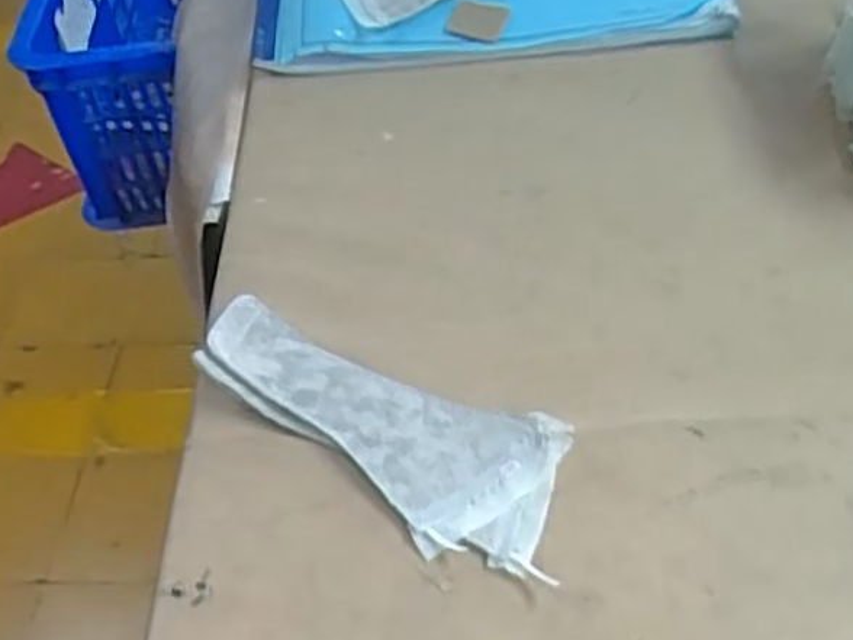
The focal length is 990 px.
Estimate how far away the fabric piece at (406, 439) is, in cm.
40.9
